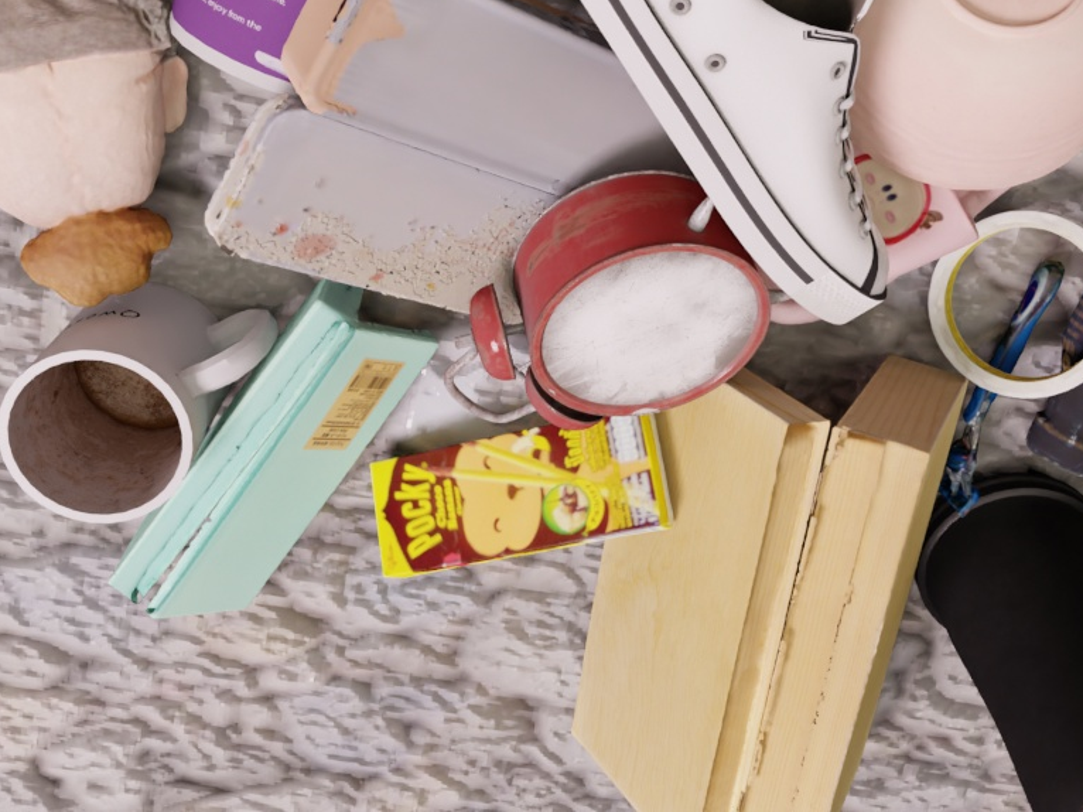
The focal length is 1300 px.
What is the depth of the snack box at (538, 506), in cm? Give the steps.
Opposite edges: (376, 520), (664, 466)
Physical size ≈ 14.8 cm
Apparent size = √((664 - 376)² + (520 - 466)²) = 293 px
Depth = focal length · physical size / apparent size = 1300 · 14.8 / 293 = 65.7 cm
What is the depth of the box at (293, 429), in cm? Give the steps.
Opposite edges: (362, 291), (135, 602)
Physical size ≈ 19.0 cm
Apparent size = √((362 - 135)² + (602 - 291)²) = 385 px
Depth = focal length · physical size / apparent size = 1300 · 19.0 / 385 = 64.2 cm
